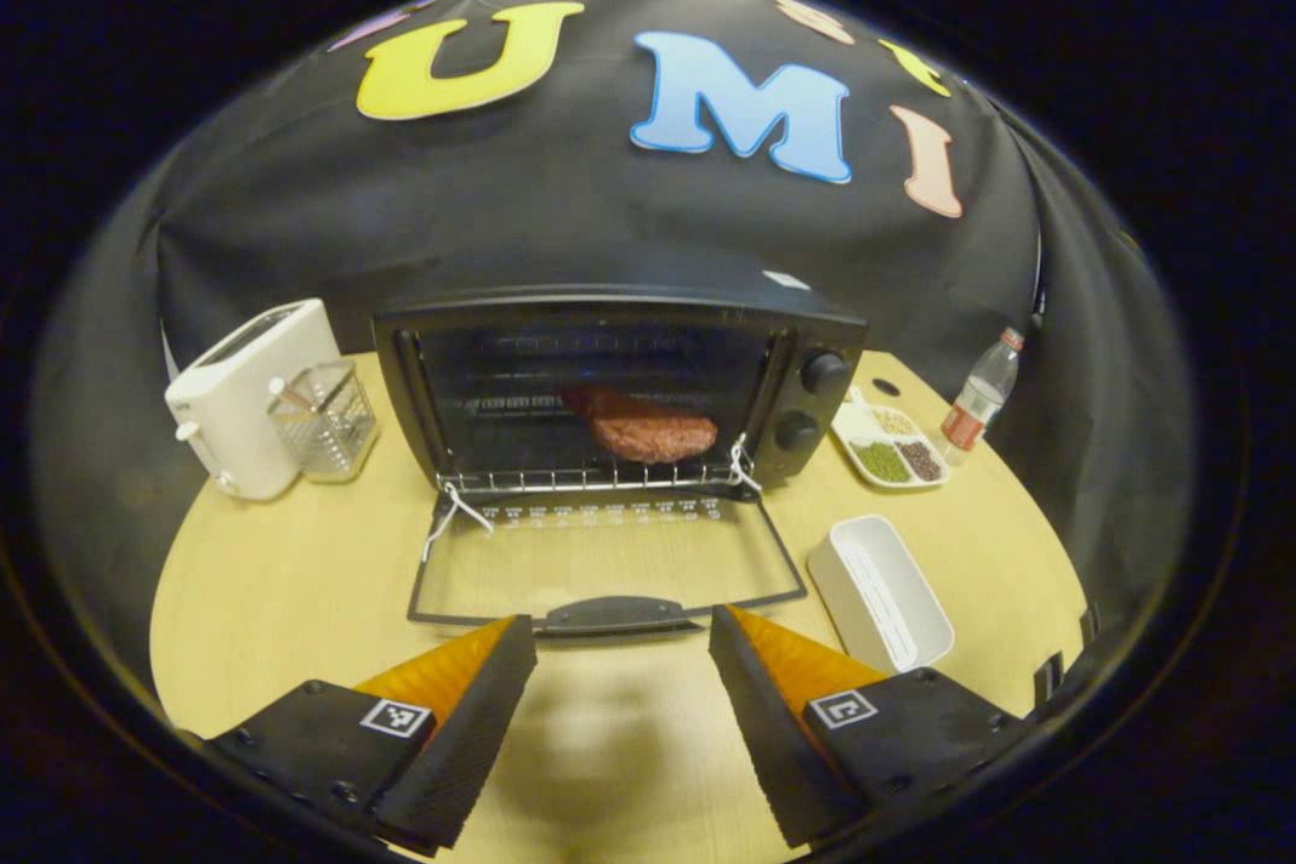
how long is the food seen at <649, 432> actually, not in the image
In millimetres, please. About 116 millimetres.
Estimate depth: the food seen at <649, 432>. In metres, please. About 0.30 metres.
